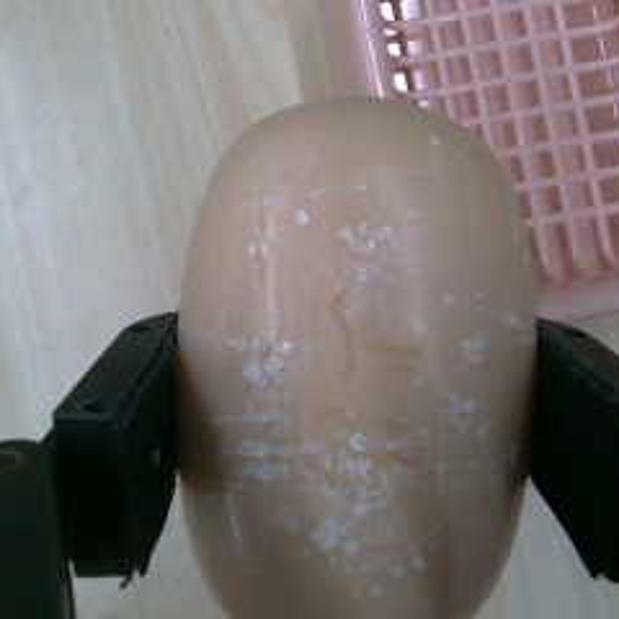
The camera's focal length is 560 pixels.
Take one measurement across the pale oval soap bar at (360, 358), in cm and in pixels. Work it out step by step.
Physical size: about 4.9 cm
Endpoints: (179, 358), (532, 358)
Apparent size = 532 - 179 = 353 px
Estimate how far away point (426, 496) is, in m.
0.070
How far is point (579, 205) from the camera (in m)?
0.150
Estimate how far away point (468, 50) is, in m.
0.157
